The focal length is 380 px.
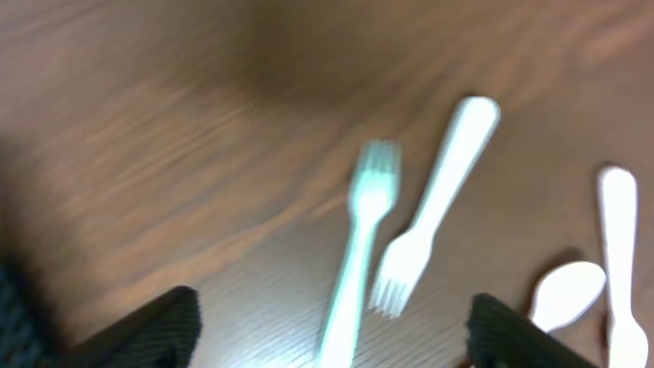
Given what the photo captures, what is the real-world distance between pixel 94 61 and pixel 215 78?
0.263 ft

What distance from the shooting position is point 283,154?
0.254 metres

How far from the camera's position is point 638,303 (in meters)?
0.266

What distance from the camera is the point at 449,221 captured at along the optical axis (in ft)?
0.852

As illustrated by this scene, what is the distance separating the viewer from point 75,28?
248mm

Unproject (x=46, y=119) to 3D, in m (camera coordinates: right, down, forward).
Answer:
(-0.183, -0.042, 0.245)

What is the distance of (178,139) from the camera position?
0.250 meters

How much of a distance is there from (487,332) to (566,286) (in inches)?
8.54

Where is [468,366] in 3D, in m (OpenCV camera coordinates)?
(0.098, 0.126, 0.258)

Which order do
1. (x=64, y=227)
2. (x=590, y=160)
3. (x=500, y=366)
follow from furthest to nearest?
(x=590, y=160)
(x=64, y=227)
(x=500, y=366)

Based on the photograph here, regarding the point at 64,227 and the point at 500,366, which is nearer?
the point at 500,366

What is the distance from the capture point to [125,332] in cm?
7.4

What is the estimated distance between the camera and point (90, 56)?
0.814 feet

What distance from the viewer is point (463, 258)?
260 mm

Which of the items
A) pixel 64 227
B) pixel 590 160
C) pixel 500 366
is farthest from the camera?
pixel 590 160

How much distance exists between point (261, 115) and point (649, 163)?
28.3 cm

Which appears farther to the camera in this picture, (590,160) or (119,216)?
(590,160)

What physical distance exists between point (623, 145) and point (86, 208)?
0.377 m

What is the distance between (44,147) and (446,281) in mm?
282

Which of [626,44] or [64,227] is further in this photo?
[626,44]

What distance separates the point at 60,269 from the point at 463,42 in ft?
1.024

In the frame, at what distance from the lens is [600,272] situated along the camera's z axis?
255mm

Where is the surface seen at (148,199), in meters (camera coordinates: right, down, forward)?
(-0.117, 0.010, 0.248)
